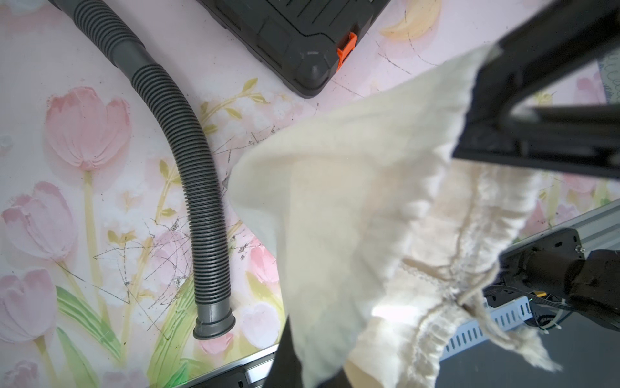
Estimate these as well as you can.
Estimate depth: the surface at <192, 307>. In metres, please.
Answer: That's 0.327 m.
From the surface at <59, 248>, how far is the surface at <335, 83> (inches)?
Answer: I'd say 18.2 in.
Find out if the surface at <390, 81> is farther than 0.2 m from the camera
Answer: yes
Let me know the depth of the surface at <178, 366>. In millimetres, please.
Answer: I'd estimate 327 mm.
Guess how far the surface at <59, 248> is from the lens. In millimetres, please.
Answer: It's about 307 mm away.
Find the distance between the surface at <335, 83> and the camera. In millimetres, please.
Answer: Roughly 348 mm from the viewpoint.
